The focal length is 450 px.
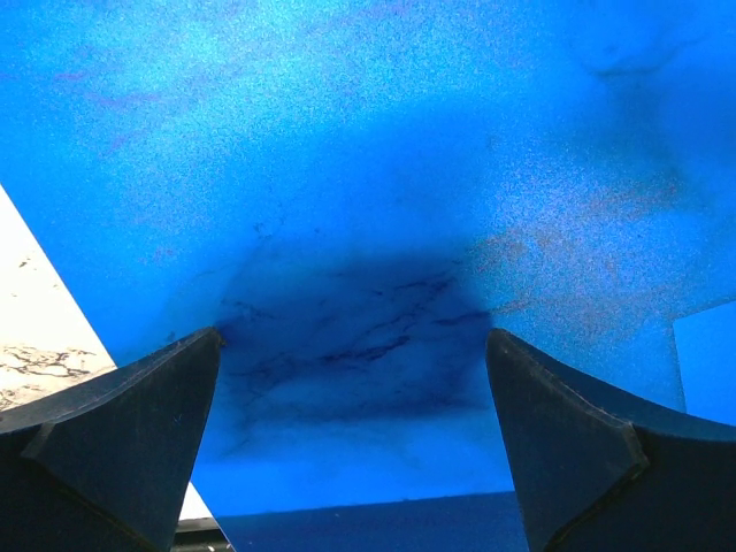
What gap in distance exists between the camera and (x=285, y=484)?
174 millimetres

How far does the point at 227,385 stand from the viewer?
0.521 feet

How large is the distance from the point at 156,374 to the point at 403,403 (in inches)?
3.39

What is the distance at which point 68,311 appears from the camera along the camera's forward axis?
149 millimetres

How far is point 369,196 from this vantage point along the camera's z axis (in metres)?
0.136

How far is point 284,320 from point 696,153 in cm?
13.6

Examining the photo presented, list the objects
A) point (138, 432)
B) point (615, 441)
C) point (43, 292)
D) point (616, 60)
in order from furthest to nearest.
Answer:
point (43, 292), point (616, 60), point (138, 432), point (615, 441)

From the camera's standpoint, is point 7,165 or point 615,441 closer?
point 615,441

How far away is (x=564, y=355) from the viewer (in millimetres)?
155

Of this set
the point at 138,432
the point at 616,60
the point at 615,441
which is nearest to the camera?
the point at 615,441

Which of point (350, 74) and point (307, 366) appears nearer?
point (350, 74)

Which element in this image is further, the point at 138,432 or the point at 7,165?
the point at 7,165

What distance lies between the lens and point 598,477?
7.6 cm

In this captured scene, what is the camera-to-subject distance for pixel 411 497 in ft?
0.580

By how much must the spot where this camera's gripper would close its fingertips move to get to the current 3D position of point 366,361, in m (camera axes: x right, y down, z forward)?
(0.005, 0.009, 0.006)

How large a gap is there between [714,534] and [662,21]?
12.5 cm

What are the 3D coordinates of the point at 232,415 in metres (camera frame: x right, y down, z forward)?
(-0.051, 0.049, 0.163)

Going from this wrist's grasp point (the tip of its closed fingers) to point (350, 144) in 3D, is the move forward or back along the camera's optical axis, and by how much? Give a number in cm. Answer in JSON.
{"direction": "back", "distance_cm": 1.8}

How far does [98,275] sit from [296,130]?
0.262 feet

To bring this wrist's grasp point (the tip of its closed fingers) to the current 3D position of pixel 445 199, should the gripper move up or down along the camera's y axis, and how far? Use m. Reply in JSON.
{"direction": "up", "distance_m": 0.044}

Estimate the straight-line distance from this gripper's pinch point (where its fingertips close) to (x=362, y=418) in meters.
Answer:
0.034

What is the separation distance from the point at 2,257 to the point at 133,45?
80 millimetres

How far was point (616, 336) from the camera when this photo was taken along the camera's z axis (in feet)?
0.500

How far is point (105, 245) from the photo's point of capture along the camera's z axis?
14.1cm

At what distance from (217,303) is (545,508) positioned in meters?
0.111

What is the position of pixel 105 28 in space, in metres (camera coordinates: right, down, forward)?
(-0.072, -0.068, 0.120)

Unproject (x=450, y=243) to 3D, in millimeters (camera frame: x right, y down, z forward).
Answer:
(24, -12, 141)
